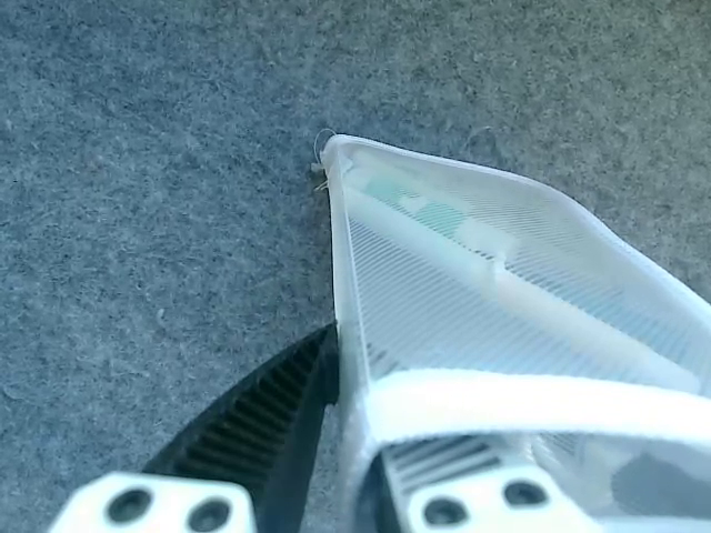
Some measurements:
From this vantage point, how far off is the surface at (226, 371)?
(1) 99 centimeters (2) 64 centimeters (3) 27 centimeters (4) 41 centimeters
3

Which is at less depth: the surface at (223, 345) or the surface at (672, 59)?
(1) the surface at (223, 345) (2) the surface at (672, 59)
1

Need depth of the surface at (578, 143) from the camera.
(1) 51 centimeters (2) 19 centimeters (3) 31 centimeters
3

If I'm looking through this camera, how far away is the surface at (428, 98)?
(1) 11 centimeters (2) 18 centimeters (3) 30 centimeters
3

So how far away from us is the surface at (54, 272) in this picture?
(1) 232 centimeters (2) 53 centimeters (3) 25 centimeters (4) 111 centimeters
3

